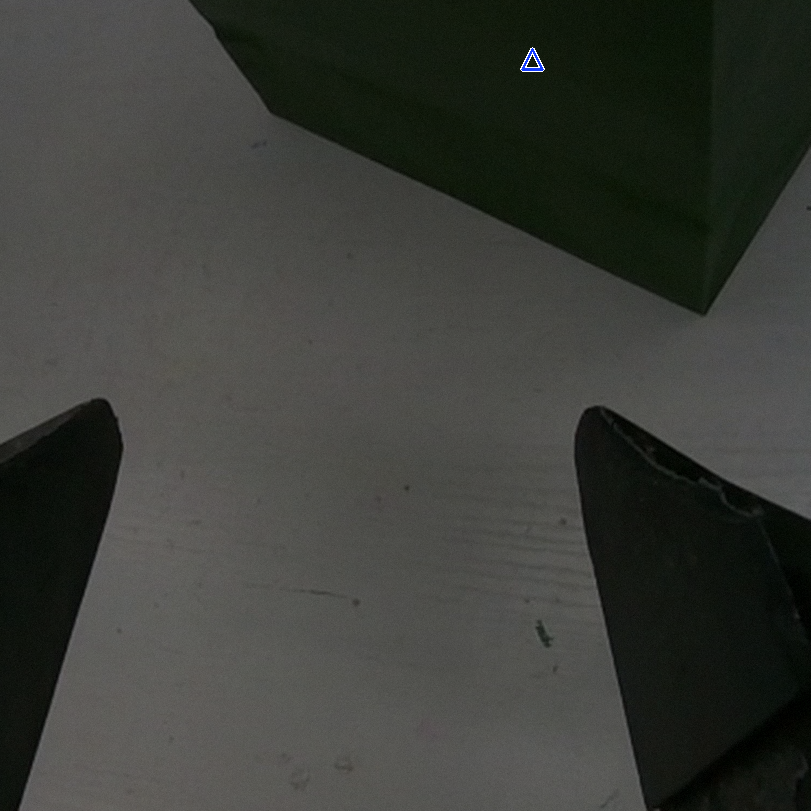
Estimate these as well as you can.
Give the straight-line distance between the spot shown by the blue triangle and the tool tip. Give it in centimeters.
~11.4 cm

